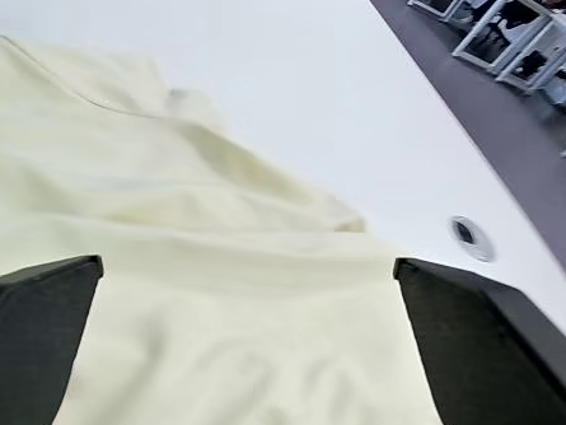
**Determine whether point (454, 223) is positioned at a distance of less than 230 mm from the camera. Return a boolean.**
false

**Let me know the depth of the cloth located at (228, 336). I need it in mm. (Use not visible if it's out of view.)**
224 mm

